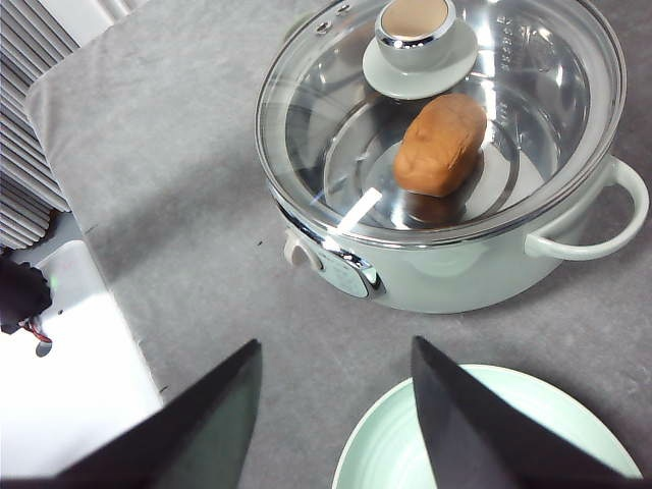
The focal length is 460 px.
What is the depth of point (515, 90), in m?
0.382
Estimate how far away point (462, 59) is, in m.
0.272
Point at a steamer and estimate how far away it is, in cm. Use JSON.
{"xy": [449, 269], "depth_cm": 28.4}
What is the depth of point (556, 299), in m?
0.362
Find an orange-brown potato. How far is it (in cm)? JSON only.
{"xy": [441, 144], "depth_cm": 33.5}
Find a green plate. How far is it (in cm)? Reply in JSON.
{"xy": [575, 423], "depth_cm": 30.7}
